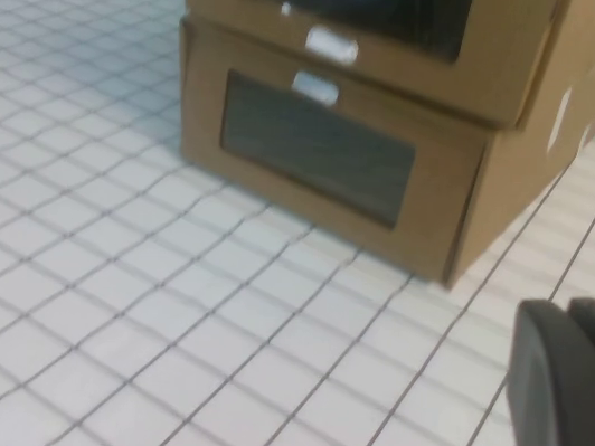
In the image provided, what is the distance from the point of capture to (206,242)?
21.68 inches

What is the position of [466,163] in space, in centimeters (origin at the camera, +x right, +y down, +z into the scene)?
(11.5, -4.0, 46.0)

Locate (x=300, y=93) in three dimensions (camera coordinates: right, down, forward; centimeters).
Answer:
(0.2, -10.0, 52.0)

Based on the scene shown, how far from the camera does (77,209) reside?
57.5 cm

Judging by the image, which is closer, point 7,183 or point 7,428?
point 7,428

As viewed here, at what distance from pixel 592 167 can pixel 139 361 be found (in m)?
0.506

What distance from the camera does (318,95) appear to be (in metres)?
0.511

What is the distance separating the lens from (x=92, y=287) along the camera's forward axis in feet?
1.627

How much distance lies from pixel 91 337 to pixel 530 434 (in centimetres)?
39.5

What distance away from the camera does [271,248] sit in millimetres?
548

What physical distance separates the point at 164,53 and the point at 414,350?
0.559 metres

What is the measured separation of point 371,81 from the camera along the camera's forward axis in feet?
1.583

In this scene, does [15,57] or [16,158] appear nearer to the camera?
[16,158]

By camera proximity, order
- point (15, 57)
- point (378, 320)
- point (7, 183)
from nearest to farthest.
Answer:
point (378, 320), point (7, 183), point (15, 57)

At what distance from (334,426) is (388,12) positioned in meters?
0.272

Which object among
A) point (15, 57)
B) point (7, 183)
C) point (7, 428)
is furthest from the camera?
point (15, 57)

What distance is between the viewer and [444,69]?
17.56 inches

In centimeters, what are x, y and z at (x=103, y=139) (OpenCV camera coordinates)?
(-19.2, -8.3, 67.5)

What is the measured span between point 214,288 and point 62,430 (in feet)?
0.490

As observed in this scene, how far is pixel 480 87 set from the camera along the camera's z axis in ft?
1.437

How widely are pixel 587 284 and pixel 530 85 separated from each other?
193 millimetres

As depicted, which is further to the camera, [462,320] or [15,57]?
[15,57]

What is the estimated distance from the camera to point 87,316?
1.548 feet
